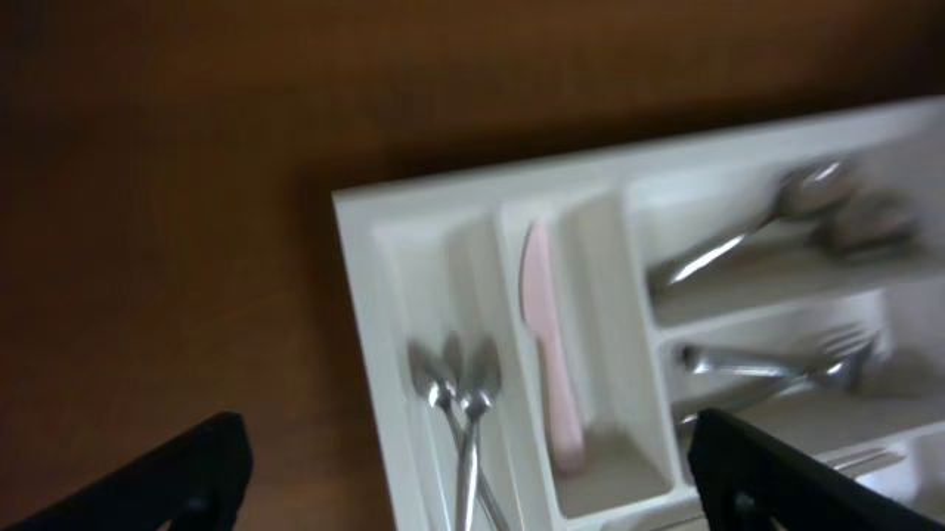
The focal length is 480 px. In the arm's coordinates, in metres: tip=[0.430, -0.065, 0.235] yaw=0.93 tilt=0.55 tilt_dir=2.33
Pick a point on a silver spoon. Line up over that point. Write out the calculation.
Silver spoon: pixel (431, 373)
Where the gripper would land: (436, 343)
Gap right in the image ~ -0.002 m
Gap up in the image ~ -0.020 m
Image right, in the arm's axes = (cos(yaw), sin(yaw)) = (cos(0.93), sin(0.93)) = (0.598, 0.802)
Image up, in the arm's axes = (-sin(yaw), cos(yaw)) = (-0.802, 0.598)
Move = gap right * image right + gap up * image up = -0.002 * (0.598, 0.802) + (-0.020) * (-0.802, 0.598) = (0.015, -0.014) m
Target = tip + move = (0.430, -0.065) + (0.015, -0.014) = (0.445, -0.079) m
Distance to move = sqrt(0.015**2 + (-0.014)**2) = 0.021 m
Lined up before the move (within 0.02 m)? 0.021 >= 0.02, so no
